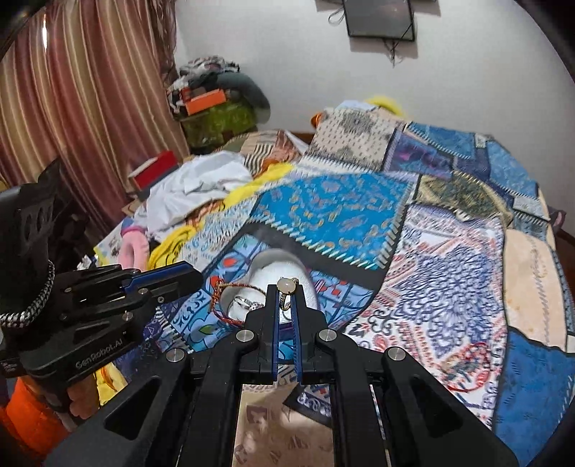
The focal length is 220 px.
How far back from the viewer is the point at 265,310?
0.10 metres

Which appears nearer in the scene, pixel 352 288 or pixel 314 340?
pixel 314 340

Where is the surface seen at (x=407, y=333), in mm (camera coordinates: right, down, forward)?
(105, 79, 149)

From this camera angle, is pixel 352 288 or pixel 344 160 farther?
pixel 344 160

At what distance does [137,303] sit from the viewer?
0.354 ft

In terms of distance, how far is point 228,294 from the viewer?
0.22 metres

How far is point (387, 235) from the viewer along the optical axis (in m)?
0.27

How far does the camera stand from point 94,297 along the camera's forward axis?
119mm

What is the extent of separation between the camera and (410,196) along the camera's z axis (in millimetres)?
352

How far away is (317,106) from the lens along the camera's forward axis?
1359 mm

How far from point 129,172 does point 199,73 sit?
916 mm

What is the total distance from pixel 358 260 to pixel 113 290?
0.26 metres

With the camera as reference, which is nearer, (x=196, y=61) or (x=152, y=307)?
(x=152, y=307)

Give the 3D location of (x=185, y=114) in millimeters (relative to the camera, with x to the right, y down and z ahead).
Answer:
(-693, -905, 1338)

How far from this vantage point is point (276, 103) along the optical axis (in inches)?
58.89

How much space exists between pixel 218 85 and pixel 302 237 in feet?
4.86

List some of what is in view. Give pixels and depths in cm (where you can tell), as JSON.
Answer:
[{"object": "pale round stone", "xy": [286, 285], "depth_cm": 12.1}, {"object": "striped curtain", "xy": [72, 107]}, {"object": "red-gold bangle", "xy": [229, 317]}, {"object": "red beaded bracelet", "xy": [471, 363]}]

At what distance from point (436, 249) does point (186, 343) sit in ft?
1.02
